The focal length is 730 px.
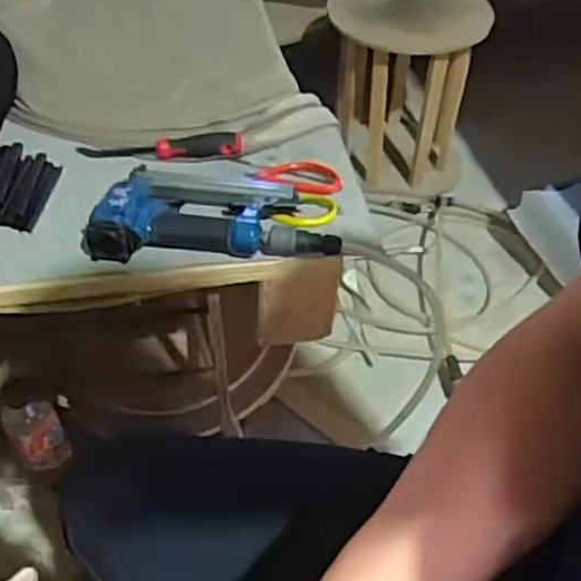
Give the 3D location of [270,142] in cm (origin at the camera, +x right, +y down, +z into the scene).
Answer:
(-2.4, -18.4, 91.6)

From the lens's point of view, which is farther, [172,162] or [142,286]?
[172,162]

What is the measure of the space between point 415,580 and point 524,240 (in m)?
1.140

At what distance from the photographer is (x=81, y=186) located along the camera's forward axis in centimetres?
85.7

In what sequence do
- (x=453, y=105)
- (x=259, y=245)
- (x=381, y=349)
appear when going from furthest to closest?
(x=453, y=105)
(x=381, y=349)
(x=259, y=245)

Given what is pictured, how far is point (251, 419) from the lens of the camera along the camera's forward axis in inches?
43.93

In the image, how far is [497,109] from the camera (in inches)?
69.03

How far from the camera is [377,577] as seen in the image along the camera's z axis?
1.305ft

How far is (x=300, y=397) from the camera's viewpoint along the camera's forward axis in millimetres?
1226

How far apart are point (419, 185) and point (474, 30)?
0.379 meters

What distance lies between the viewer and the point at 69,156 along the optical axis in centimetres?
89.1

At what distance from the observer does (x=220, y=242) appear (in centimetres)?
76.0

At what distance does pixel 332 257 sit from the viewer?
77.6 centimetres

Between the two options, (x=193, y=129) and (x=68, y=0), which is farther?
(x=68, y=0)

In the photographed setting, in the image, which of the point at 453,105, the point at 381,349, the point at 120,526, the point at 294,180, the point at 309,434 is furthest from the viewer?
the point at 453,105

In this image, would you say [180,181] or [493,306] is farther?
[493,306]

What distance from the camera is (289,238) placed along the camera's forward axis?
746 millimetres

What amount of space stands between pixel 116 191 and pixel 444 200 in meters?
0.924

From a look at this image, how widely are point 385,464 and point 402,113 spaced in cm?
122.8

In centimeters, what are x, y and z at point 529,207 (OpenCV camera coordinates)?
(45.3, -15.6, 138.2)

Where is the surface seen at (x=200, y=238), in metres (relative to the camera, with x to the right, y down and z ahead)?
(-0.093, -0.054, 0.764)

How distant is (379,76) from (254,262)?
0.879 meters

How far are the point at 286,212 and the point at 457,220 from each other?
0.792m
